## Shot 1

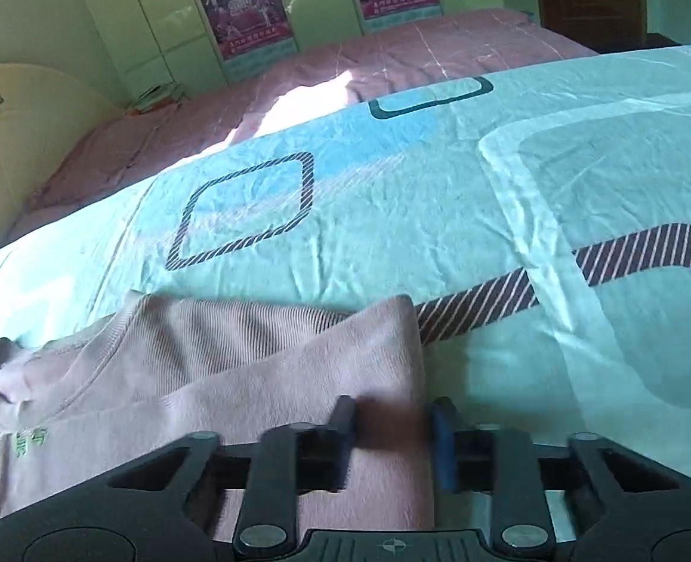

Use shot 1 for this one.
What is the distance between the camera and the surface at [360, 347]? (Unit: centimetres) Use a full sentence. The depth at the surface at [360, 347] is 17.2 cm.
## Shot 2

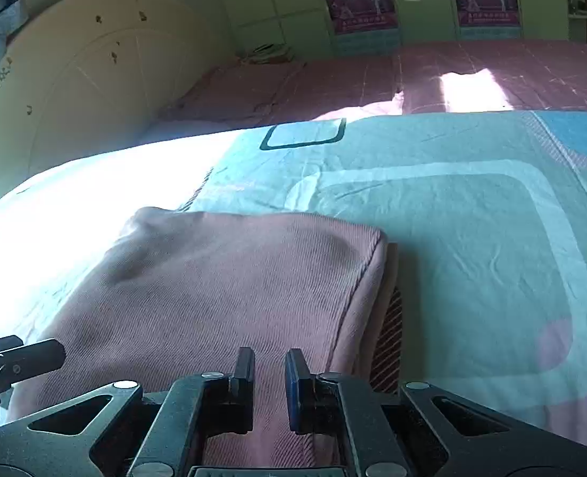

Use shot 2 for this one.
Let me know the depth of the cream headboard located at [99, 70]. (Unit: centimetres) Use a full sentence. In camera coordinates, the cream headboard located at [99, 70] has a depth of 114.6 cm.
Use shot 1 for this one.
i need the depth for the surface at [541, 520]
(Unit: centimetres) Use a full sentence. The estimated depth of the surface at [541, 520] from the camera is 5.6 cm.
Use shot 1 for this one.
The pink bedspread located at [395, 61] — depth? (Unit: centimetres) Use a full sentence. The pink bedspread located at [395, 61] has a depth from the camera of 116.9 cm.
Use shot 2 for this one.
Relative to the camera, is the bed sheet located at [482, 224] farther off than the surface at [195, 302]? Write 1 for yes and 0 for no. 1
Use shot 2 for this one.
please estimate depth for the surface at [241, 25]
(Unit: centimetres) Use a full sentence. From the lens, the surface at [241, 25] is about 221.6 cm away.
